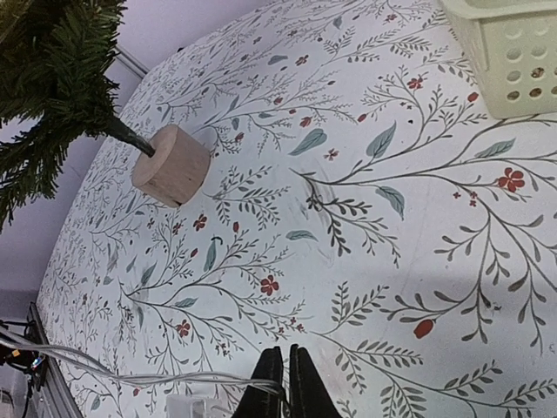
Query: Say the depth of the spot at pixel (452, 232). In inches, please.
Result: Roughly 5.5 inches.
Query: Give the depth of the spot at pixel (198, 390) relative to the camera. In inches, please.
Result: Roughly 7.2 inches.
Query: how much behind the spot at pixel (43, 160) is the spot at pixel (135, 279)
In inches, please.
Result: Roughly 3.8 inches.
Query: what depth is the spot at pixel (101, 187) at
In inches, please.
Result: Roughly 19.7 inches.
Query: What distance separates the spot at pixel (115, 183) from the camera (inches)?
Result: Roughly 18.0 inches.
